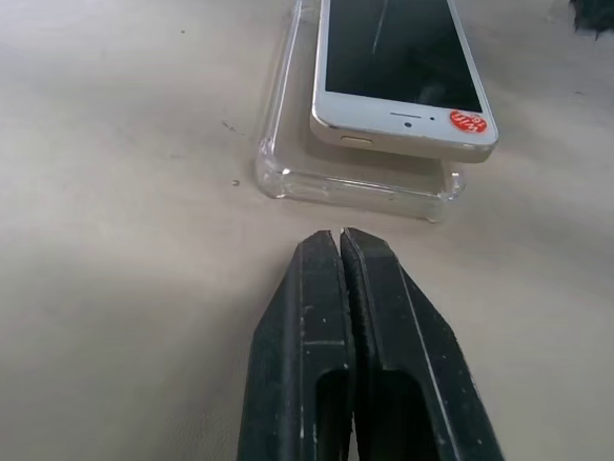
For the point at (87, 344) versus the point at (270, 131), closer to the camera is the point at (87, 344).
For the point at (94, 319) versus the point at (536, 253), closer to the camera is the point at (94, 319).
For the point at (128, 379) versus the point at (90, 8), closer to the camera is the point at (128, 379).
The distance between the lens and the small red sticker at (467, 121) is 115 mm.
From where the picture was taken, the point at (43, 236) is about 97 mm away.
